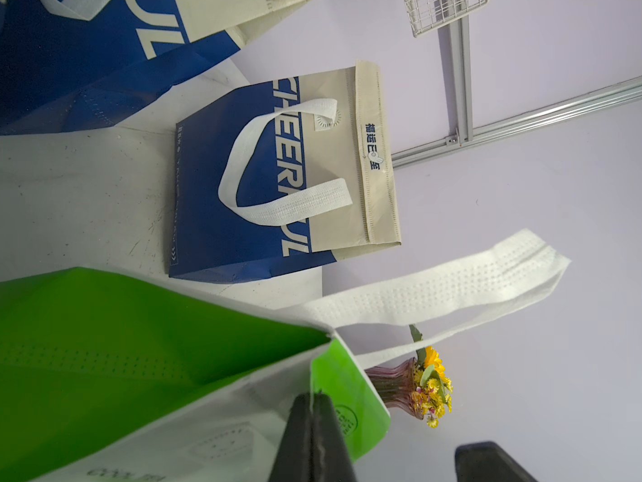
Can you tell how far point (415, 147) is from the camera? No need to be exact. Roughly 82 cm from the viewpoint.
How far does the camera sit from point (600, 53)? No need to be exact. Approximately 60 cm.
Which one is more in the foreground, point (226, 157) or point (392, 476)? Pretty sure it's point (226, 157).
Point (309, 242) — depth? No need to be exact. Depth: 30 cm.
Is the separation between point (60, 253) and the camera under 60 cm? yes
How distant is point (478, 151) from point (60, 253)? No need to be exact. My estimate is 84 cm.
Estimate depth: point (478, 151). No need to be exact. Close to 77 cm.
